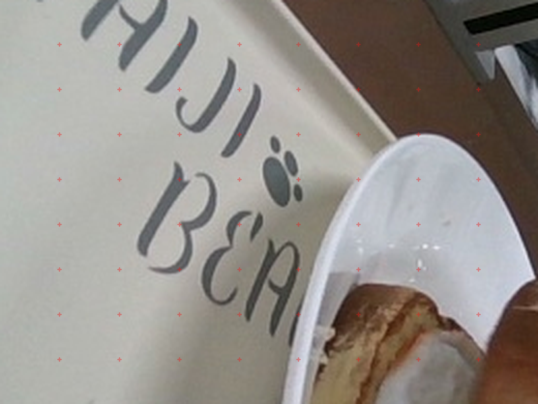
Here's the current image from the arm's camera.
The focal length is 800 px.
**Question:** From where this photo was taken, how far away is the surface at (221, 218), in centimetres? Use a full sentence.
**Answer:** In this image, the depth of the surface at (221, 218) is roughly 20.5 centimetres.

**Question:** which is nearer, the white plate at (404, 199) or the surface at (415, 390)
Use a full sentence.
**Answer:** In the comparison between the white plate at (404, 199) and the surface at (415, 390), the closer to the camera is the surface at (415, 390).

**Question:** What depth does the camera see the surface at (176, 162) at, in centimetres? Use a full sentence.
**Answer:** The camera's distance to the surface at (176, 162) comes out to 19.4 centimetres.

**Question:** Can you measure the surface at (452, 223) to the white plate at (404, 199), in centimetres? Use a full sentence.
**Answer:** Taking depth into account, the surface at (452, 223) and the white plate at (404, 199) are 2.9 centimetres apart.

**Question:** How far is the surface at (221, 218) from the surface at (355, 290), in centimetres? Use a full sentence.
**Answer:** A string stretched from the surface at (221, 218) to the surface at (355, 290) would measure 3.8 centimetres.

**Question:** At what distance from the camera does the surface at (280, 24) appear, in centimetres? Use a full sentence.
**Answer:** The camera's distance to the surface at (280, 24) comes out to 22.6 centimetres.

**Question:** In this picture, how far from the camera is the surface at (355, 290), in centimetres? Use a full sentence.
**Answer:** Looking through the camera, the surface at (355, 290) is about 20.5 centimetres away.

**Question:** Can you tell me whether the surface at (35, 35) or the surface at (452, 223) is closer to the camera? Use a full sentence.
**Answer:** Between the surface at (35, 35) and the surface at (452, 223), the one that comes first in depth is the surface at (35, 35).

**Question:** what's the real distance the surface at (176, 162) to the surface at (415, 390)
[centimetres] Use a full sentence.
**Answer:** Measured point to point, the surface at (176, 162) and the surface at (415, 390) are 7.7 centimetres apart.

